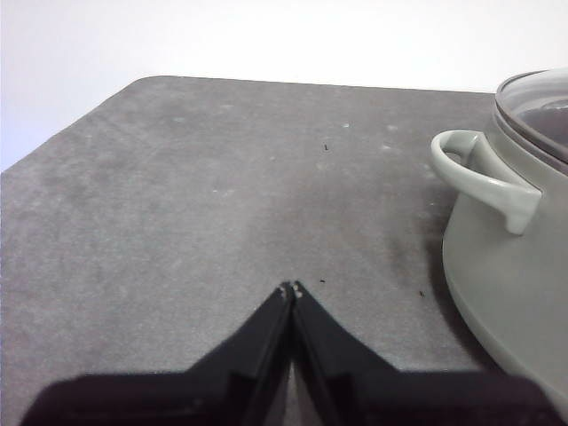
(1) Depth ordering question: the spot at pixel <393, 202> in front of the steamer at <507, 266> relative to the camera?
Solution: no
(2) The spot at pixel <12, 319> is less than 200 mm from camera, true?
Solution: no
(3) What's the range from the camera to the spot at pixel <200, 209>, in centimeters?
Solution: The depth is 37.7 cm.
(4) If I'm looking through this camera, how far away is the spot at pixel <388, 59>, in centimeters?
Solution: Roughly 72.2 cm from the viewpoint.
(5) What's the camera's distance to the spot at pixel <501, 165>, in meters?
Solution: It's roughly 0.205 m from the lens.
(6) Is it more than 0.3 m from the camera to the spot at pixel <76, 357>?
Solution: no
